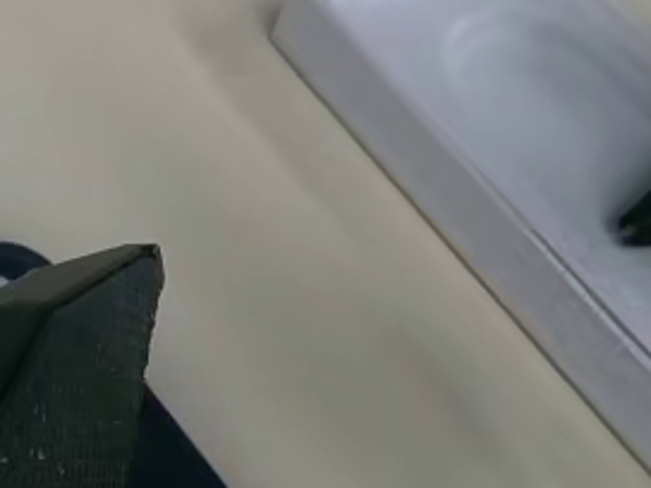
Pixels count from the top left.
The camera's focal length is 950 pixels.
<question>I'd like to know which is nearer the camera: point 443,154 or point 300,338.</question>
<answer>point 300,338</answer>
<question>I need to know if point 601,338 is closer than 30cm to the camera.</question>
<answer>Yep.</answer>
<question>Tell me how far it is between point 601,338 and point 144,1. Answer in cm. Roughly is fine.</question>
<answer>14</answer>
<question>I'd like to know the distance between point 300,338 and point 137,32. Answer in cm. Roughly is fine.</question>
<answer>9</answer>
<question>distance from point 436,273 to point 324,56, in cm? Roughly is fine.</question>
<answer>7</answer>
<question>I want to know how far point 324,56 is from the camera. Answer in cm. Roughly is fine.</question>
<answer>24</answer>
